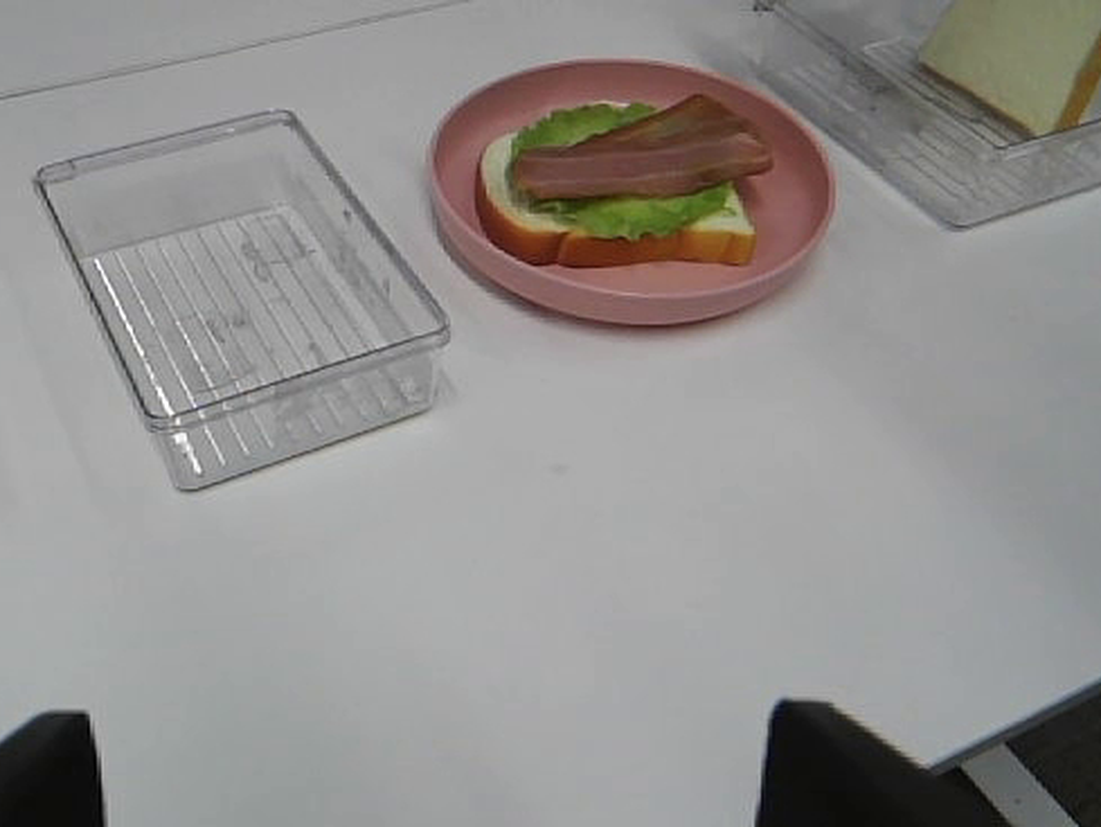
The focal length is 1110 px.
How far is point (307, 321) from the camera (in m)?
0.541
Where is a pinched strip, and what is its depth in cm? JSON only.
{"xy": [694, 145], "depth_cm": 57.1}
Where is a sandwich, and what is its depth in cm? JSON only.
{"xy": [604, 181], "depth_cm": 55.7}
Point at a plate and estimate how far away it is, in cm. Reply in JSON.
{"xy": [789, 201], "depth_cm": 58.6}
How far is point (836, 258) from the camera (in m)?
0.581
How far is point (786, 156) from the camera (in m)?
0.600
